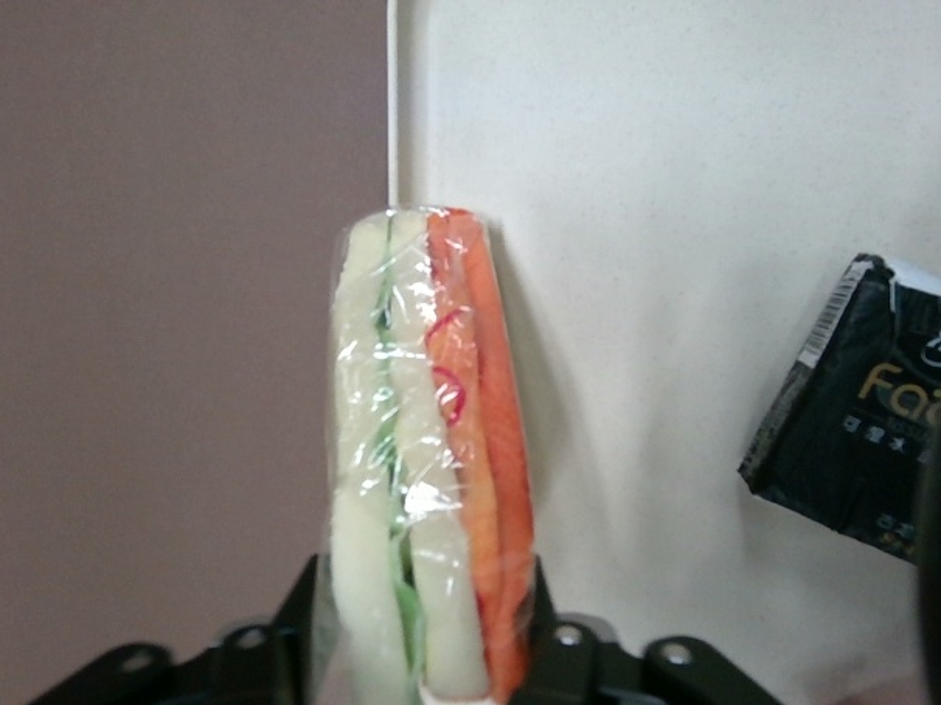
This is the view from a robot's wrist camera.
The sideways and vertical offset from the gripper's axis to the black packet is 10.6 centimeters right and 3.2 centimeters up.
